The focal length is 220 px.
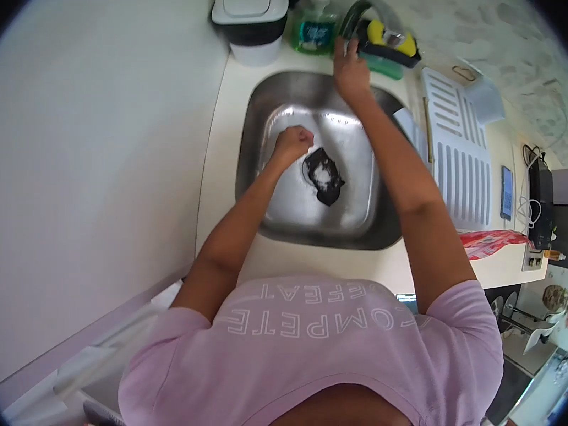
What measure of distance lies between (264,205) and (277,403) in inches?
11.90

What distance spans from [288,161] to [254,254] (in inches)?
7.17

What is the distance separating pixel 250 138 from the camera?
0.554m

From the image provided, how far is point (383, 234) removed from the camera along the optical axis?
555 millimetres

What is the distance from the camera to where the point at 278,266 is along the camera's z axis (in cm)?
40.5

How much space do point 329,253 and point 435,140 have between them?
34.3cm

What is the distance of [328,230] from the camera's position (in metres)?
0.631

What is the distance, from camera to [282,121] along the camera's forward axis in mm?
597

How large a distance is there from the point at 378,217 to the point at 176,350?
56.9 cm

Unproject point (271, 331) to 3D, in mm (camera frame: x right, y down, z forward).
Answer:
(-11, 106, 176)

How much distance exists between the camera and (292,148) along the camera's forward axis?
0.381m

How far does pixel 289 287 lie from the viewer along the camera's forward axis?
0.783 ft

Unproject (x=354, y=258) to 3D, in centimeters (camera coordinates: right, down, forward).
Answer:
(14.1, 8.9, 41.0)

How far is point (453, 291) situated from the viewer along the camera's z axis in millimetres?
162

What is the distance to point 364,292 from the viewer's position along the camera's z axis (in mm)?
217

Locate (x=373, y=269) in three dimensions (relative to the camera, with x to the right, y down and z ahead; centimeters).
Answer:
(18.4, 11.4, 40.9)
